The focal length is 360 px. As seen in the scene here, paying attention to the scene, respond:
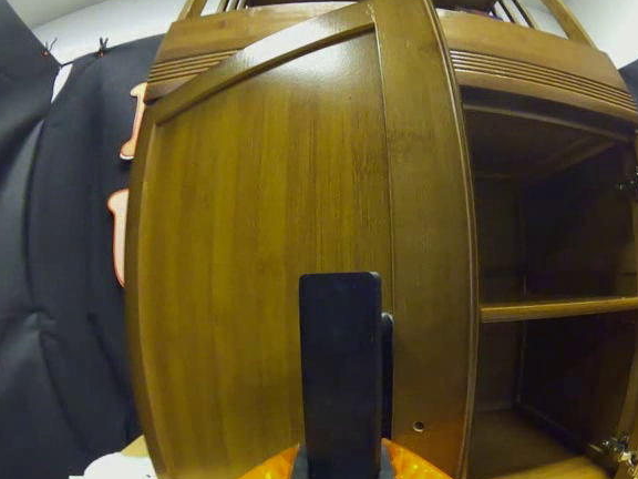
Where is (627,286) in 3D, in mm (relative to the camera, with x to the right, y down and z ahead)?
(379, 48, 311)

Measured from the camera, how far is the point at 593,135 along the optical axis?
0.309m

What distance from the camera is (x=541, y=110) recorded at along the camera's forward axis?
0.993 feet

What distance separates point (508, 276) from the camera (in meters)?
0.594

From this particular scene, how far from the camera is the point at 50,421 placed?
2.000 ft

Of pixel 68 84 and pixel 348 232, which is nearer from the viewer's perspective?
pixel 348 232

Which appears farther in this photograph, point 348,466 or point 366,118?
point 366,118

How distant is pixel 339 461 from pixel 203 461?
0.191 m

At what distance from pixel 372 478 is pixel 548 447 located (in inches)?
19.91

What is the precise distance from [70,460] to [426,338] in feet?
3.484

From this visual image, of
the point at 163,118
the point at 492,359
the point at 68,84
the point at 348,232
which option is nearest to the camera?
the point at 348,232

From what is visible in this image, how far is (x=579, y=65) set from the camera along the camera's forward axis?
30.1cm

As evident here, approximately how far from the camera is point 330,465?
0.102 meters

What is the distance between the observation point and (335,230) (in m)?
0.183

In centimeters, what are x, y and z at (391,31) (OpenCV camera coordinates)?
(3.9, -13.9, 17.0)

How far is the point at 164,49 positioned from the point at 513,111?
38.9 centimetres

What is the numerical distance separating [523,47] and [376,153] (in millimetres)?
328

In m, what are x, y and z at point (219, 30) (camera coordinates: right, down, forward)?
(-0.113, -0.277, 0.330)

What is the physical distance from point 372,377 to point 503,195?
2.053ft

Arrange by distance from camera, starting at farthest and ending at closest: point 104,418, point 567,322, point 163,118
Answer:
1. point 104,418
2. point 567,322
3. point 163,118

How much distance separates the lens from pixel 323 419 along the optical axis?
0.354 ft

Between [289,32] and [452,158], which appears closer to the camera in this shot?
[452,158]

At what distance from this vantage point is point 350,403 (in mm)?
106
